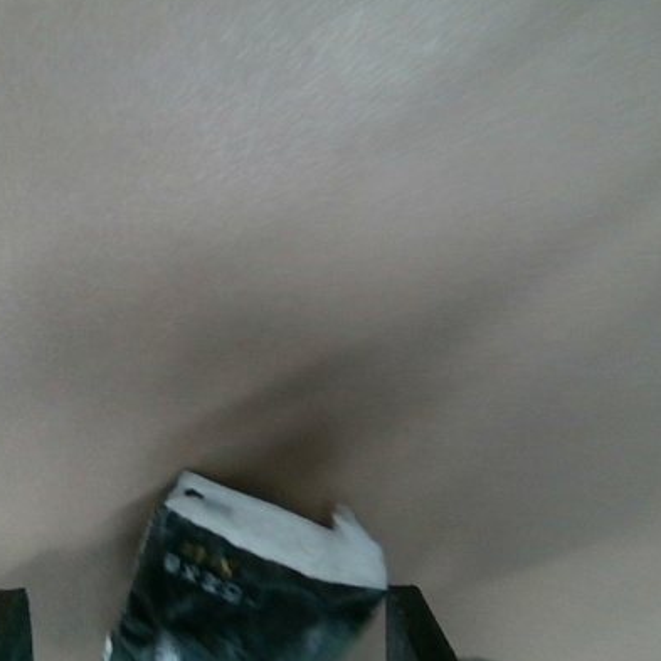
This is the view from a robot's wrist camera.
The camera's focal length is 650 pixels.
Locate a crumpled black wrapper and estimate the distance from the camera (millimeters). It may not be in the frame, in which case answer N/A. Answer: (239, 636), 144 millimetres
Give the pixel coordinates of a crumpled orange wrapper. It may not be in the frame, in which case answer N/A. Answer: N/A
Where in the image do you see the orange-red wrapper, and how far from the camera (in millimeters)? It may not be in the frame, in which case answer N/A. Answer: N/A
